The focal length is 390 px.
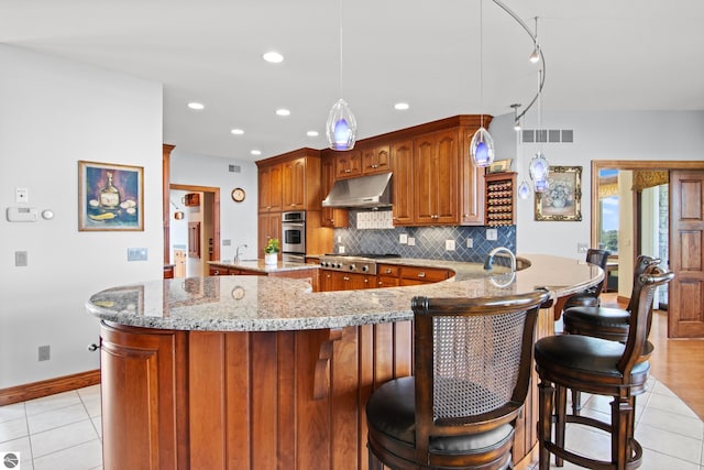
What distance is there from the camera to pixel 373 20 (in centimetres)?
253

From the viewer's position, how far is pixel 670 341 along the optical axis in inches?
183

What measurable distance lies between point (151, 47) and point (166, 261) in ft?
15.2

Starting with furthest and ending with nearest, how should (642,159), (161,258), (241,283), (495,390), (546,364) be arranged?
(642,159) > (161,258) > (241,283) > (546,364) > (495,390)

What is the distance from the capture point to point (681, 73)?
3461mm

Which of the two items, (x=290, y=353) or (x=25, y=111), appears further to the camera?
(x=25, y=111)

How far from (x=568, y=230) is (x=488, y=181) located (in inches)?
41.9

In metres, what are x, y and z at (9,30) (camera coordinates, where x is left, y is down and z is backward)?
(2.37, -1.41, -2.71)

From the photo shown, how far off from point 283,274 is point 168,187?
2603mm

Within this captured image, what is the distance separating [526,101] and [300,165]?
3.60 m

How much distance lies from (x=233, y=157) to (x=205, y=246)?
7.08 ft

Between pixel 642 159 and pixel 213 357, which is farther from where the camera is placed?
pixel 642 159

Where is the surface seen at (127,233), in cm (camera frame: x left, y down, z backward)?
(200, -1, -348)

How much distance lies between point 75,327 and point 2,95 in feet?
6.12

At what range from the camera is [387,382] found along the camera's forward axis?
1461mm

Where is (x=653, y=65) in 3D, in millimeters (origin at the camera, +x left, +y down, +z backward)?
(-2537, -1423, -3291)

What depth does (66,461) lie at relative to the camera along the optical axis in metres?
2.20

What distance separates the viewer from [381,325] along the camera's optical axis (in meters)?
1.55

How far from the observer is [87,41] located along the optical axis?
2.86 m

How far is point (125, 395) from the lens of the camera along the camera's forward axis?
146 cm

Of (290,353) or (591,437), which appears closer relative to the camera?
(290,353)

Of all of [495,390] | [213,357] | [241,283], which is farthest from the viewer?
[241,283]

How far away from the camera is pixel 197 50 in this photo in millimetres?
2973
